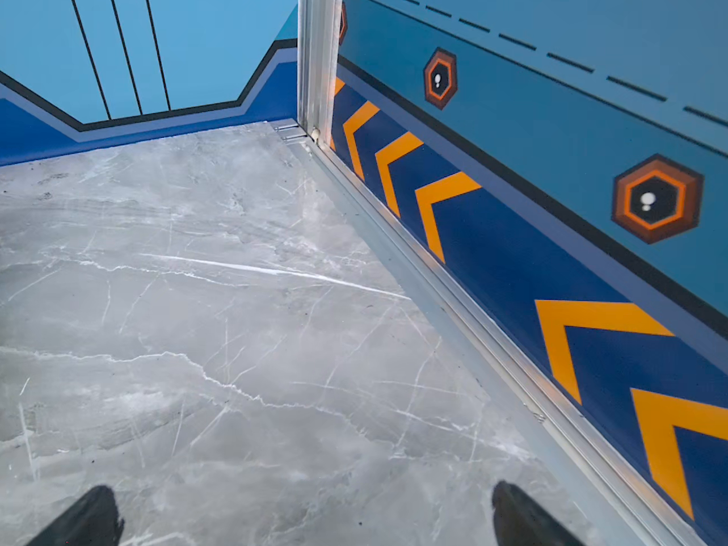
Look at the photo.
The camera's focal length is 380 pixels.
[INFO] pixel (x=609, y=448) distance from viewpoint: 30 centimeters
[INFO] pixel (x=495, y=230) z-depth: 36 centimeters
[INFO] estimated 3D distance, pixel (x=72, y=58) to pixel (x=399, y=437): 48 centimeters
[INFO] line length pixel (x=520, y=475) to pixel (x=44, y=85): 55 centimeters
